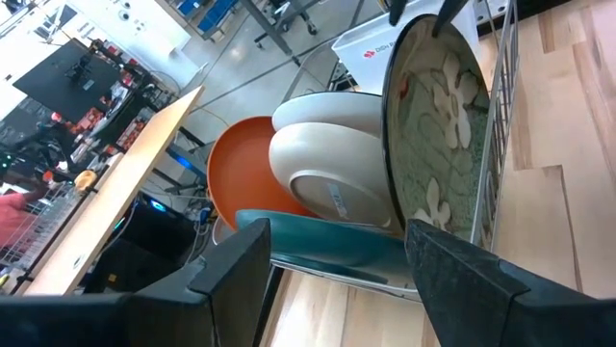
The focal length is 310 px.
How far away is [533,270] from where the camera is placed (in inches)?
11.31

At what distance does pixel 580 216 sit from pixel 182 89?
5.05 meters

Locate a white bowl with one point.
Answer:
(322, 169)

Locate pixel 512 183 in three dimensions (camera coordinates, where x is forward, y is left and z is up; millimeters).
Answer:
(345, -225, -8)

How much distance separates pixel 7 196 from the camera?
217.7 centimetres

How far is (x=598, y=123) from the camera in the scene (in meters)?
0.32

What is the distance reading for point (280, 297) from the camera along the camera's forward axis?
1.513 ft

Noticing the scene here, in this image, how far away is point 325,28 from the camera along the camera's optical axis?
3.25m

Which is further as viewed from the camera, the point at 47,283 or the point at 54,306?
the point at 47,283

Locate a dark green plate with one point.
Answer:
[318, 240]

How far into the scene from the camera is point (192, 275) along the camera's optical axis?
0.07 meters

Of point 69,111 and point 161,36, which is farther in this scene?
point 161,36

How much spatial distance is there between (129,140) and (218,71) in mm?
2563

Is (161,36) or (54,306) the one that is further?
(161,36)

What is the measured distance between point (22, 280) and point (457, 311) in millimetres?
2469

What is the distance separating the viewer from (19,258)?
1.98 meters

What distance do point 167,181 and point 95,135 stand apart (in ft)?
2.39

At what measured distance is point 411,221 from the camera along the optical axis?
10.3cm

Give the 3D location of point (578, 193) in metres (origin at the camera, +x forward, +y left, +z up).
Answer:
(0.299, -0.260, -0.016)
